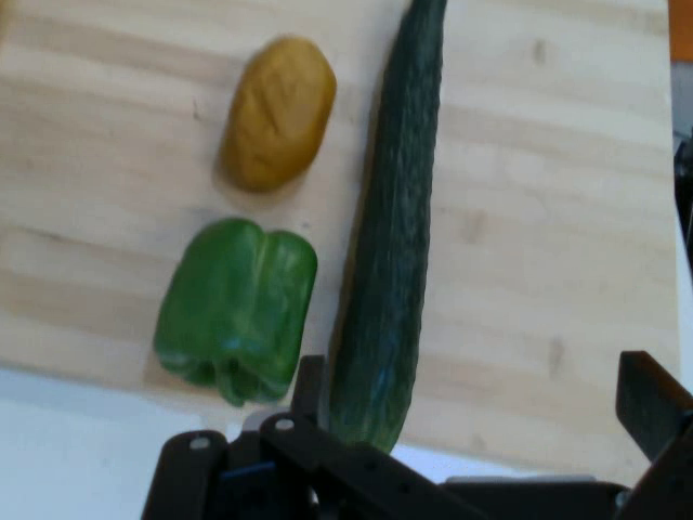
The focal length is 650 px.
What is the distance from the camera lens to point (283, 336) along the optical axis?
29.9 centimetres

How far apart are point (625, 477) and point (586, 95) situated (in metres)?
0.237

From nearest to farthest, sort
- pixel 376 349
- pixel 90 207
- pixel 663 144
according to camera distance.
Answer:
pixel 376 349, pixel 90 207, pixel 663 144

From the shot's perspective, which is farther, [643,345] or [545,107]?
[545,107]

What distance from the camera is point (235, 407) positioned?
34.5cm

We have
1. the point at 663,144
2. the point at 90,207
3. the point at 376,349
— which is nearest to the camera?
the point at 376,349

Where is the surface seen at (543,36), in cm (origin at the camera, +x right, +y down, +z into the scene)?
(13.1, -15.0, 44.4)

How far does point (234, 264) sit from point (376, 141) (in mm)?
129

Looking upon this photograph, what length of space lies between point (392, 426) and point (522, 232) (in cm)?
14.9

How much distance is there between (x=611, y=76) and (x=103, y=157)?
0.328m

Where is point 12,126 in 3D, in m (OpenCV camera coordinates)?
(-0.196, -0.078, 0.387)

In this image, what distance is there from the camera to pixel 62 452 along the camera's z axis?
1.084 feet

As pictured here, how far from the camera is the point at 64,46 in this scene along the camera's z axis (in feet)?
1.346

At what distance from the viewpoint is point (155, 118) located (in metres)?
0.397

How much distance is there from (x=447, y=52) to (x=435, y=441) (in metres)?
0.249

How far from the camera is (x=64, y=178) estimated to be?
0.378m

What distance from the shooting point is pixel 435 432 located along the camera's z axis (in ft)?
1.137

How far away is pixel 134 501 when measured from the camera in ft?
1.064

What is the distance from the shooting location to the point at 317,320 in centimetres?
36.4

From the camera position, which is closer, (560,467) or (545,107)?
(560,467)

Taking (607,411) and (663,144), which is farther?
(663,144)

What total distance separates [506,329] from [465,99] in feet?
0.499

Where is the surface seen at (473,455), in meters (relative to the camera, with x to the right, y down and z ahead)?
(0.066, 0.103, 0.344)
